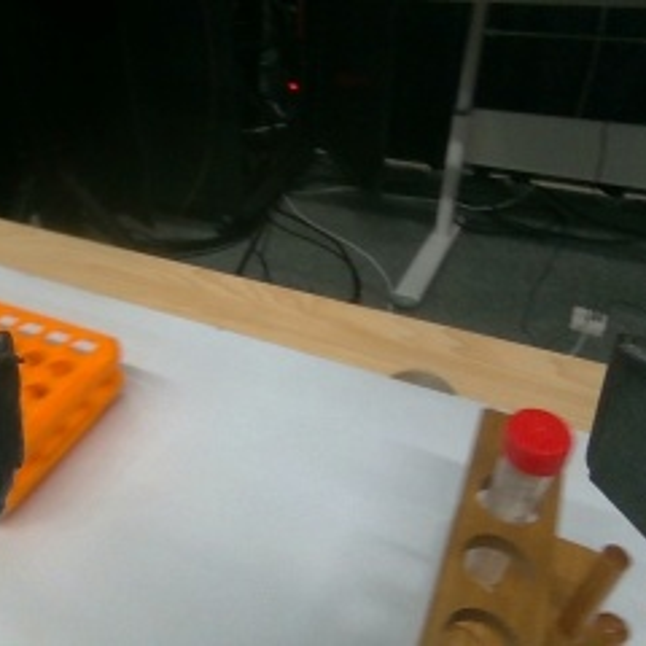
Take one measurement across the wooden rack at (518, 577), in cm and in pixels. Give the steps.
Physical size ~ 6.3 cm
Edges: (454, 526), (620, 571)
Size in the image = sqrt((620 - 454)**2 + (571 - 526)**2) = 172 px
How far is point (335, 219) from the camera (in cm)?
190.9
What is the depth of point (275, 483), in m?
0.334
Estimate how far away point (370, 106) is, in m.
1.624
